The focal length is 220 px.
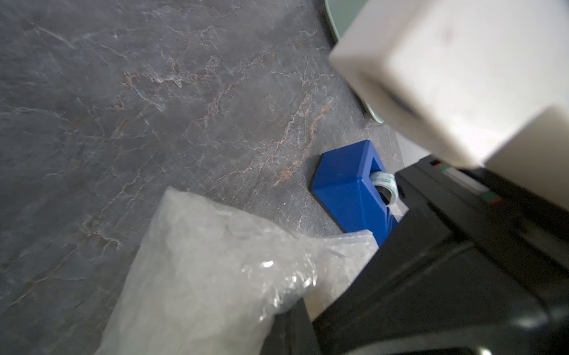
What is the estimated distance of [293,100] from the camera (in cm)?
26.0

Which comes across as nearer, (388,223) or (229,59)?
(229,59)

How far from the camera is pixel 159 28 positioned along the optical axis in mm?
160

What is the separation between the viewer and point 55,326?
3.97 inches

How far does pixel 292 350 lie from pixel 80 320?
11.2 centimetres

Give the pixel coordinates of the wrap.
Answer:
(198, 284)

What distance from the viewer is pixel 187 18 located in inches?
6.99

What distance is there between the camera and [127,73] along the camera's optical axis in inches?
5.53

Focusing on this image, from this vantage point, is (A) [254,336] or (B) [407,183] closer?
(A) [254,336]

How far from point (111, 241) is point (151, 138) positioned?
0.206ft

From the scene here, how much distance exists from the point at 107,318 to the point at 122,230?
4.2 centimetres

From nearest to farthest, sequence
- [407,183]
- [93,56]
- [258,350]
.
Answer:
[258,350]
[407,183]
[93,56]

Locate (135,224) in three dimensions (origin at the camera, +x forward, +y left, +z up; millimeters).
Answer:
(130, 88, -26)

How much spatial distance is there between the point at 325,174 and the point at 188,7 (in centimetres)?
19.2

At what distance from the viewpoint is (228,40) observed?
0.673 ft

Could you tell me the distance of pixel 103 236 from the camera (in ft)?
0.389

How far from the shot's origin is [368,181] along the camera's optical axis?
0.222 m

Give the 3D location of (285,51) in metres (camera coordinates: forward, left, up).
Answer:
(0.264, -0.001, 0.144)
